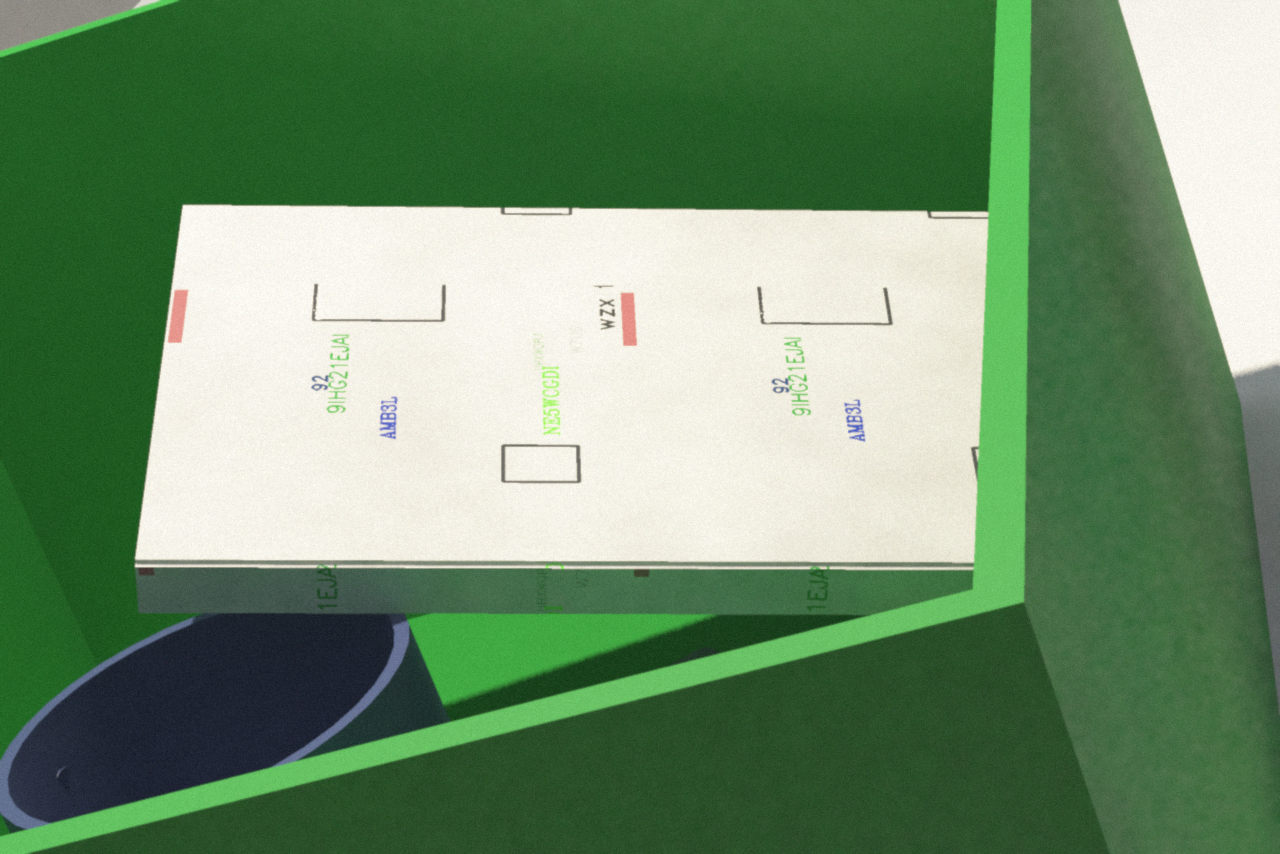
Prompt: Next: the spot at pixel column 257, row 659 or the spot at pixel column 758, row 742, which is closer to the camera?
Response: the spot at pixel column 758, row 742

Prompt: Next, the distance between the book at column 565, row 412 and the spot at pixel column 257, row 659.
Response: about 3.1 in

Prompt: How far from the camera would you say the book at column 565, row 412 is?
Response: about 26.1 in

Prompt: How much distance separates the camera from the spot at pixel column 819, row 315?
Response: about 27.3 in

